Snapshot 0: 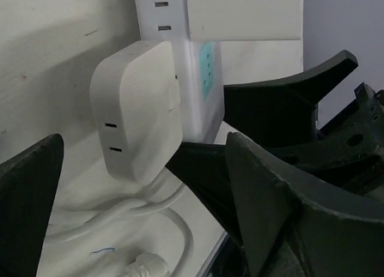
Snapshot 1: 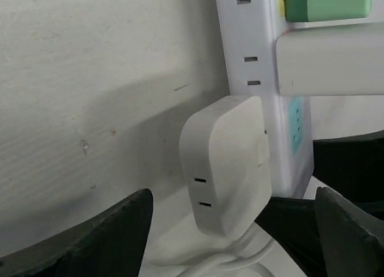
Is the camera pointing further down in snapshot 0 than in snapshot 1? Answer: yes
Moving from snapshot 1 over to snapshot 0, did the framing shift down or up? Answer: down
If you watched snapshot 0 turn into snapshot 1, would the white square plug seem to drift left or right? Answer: right
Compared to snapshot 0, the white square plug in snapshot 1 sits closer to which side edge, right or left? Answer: right
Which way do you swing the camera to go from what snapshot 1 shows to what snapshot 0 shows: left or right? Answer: right
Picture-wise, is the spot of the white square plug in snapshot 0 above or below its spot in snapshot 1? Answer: above
